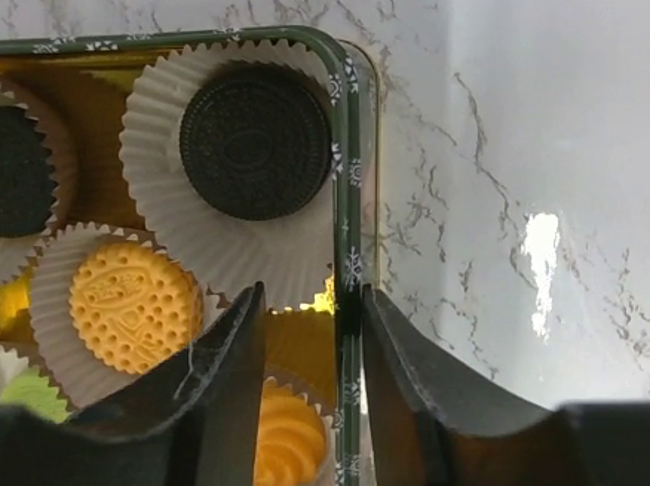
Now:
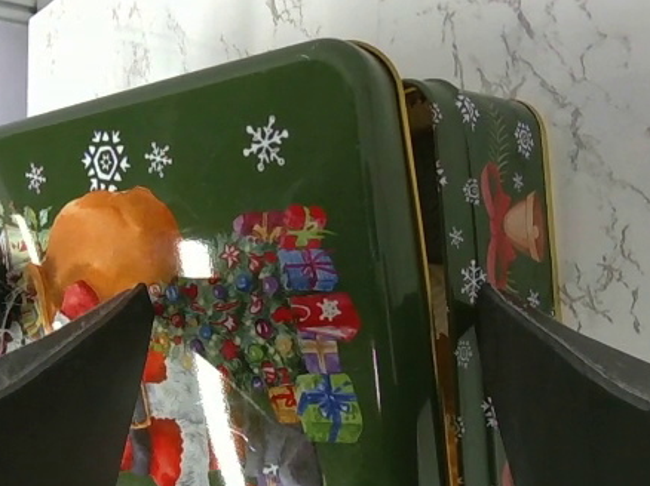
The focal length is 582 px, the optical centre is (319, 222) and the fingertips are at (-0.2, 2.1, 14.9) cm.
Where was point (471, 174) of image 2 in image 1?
[352, 152]
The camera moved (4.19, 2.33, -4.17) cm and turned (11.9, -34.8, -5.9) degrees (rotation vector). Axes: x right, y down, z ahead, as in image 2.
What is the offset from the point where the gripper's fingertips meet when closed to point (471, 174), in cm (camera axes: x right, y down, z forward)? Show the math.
In image 1: (352, 152)
Lens distortion: small
Corrected for the turn = (352, 152) rotated by (-11.9, 34.8, 5.9) degrees = (777, 302)
Disparity in x = 777 - 471 = 306 px
Pixels from centre = 777 - 319 = 458 px
Depth = (focal length * move right - pixels from centre * move ahead) / disparity = (582 * 4.19 - 458 * (-4.17)) / 306 = (2438.58 - (-1909.86)) / 306 = 4348.44 / 306 = 14.2 cm
Right of the camera = (x - centre x) * depth / focal length = (471 - 319) * 14.2 / 582 = 3.7 cm
Down from the camera = (y - centre y) * depth / focal length = (174 - 222) * 14.2 / 582 = -1.2 cm
From the fingertips = (right, down, depth) - fingertips = (3.7, -1.2, 14.2) - (-0.2, 2.1, 14.9) = (3.9, -3.3, -0.7) cm
Between the fingers? no
